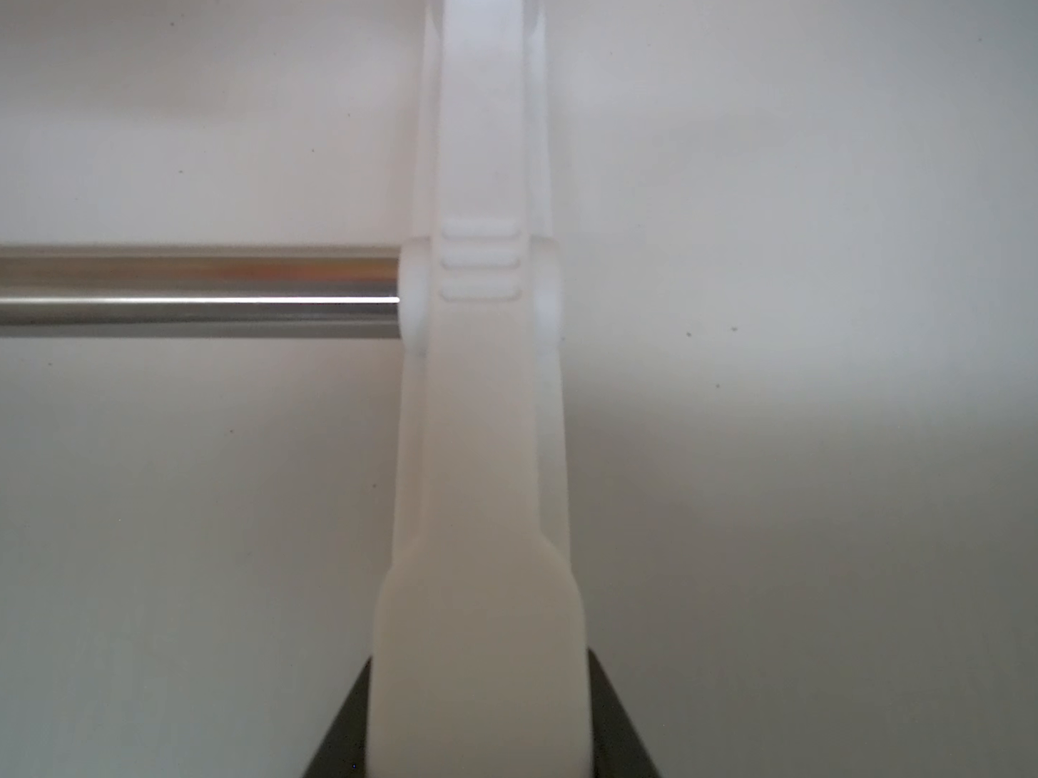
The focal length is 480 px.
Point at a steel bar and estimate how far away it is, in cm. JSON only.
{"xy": [75, 294], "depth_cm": 13.0}
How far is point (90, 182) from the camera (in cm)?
14.3
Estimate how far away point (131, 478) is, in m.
0.12
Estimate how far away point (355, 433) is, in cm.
12.1
